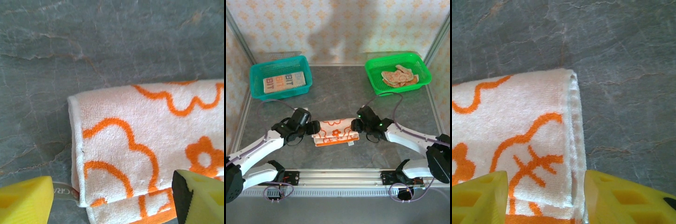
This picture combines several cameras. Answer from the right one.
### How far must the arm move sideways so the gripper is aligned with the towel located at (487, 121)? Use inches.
Roughly 2.1 inches left for the towel located at (487, 121).

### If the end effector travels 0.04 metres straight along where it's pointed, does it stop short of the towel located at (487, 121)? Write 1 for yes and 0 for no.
1

